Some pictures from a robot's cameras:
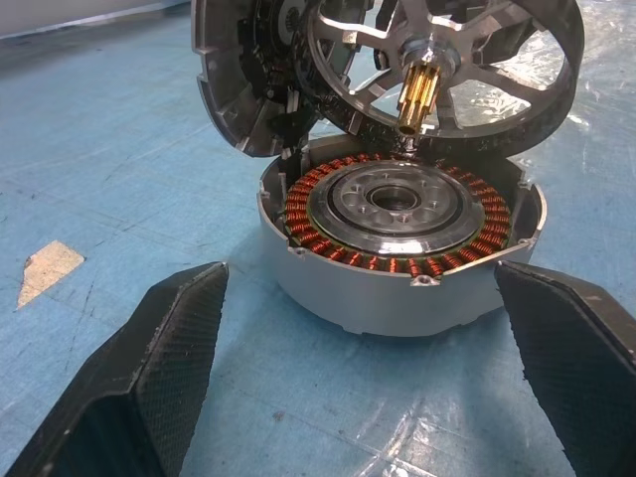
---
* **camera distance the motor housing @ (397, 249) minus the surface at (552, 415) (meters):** 0.030
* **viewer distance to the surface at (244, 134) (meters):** 0.121
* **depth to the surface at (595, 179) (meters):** 0.195
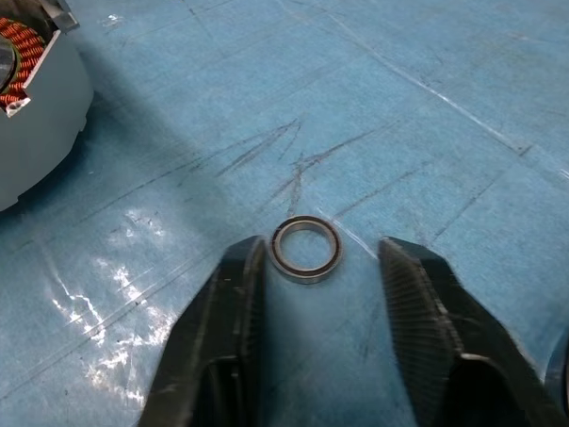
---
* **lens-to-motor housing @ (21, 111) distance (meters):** 0.100
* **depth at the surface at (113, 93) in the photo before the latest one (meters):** 0.309
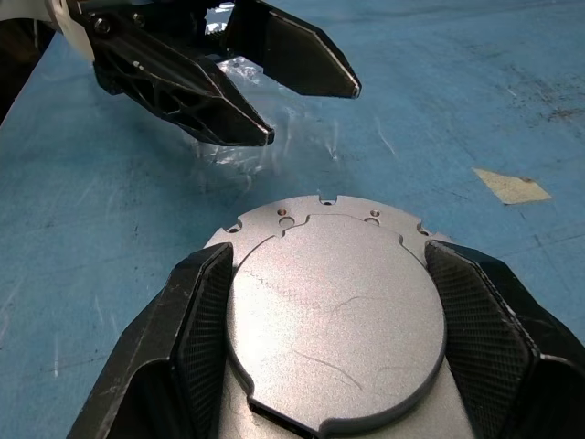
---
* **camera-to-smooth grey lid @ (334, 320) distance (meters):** 0.082
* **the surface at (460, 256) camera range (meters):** 0.085
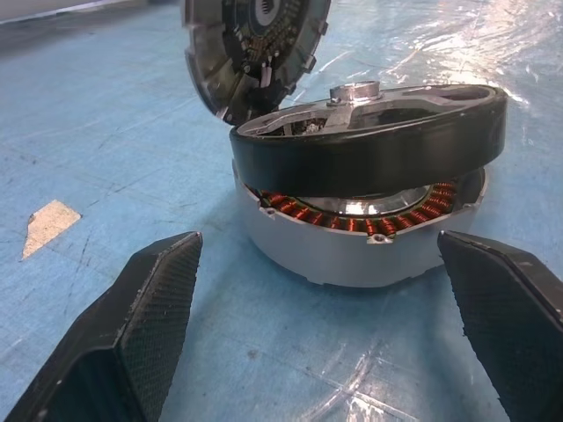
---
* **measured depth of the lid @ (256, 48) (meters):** 0.130
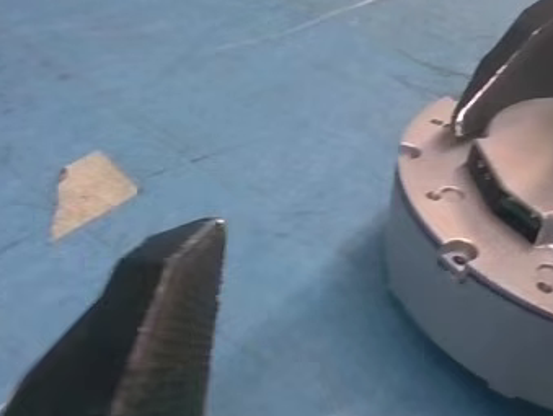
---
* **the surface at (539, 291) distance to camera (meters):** 0.122
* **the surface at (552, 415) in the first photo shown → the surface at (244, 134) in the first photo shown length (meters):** 0.106
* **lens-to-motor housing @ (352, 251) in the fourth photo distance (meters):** 0.101
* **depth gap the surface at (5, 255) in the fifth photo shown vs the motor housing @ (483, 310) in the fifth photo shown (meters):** 0.037
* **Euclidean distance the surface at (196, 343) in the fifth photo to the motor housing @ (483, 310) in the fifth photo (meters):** 0.062
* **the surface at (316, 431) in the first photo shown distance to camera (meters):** 0.102
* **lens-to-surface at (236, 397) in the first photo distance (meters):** 0.110
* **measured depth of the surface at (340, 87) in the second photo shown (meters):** 0.152
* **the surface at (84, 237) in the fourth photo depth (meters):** 0.148
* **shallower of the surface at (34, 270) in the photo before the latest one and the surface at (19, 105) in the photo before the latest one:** surface at (34, 270) in the photo before the latest one
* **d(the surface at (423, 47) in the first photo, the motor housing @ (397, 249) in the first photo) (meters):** 0.057
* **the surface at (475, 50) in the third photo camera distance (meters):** 0.319
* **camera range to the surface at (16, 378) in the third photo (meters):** 0.144
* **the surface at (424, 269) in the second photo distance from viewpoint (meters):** 0.075
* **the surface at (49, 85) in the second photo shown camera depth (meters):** 0.108
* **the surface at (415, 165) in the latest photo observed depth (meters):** 0.151
